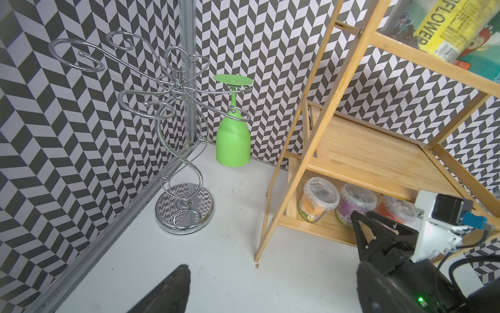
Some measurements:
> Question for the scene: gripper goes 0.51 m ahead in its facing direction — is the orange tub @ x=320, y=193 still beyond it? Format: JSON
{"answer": false}
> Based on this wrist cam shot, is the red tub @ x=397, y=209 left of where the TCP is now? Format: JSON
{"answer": false}
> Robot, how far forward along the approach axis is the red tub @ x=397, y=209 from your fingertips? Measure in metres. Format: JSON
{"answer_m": 0.219}
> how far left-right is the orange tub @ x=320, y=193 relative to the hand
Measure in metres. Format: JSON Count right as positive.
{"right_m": 0.107}
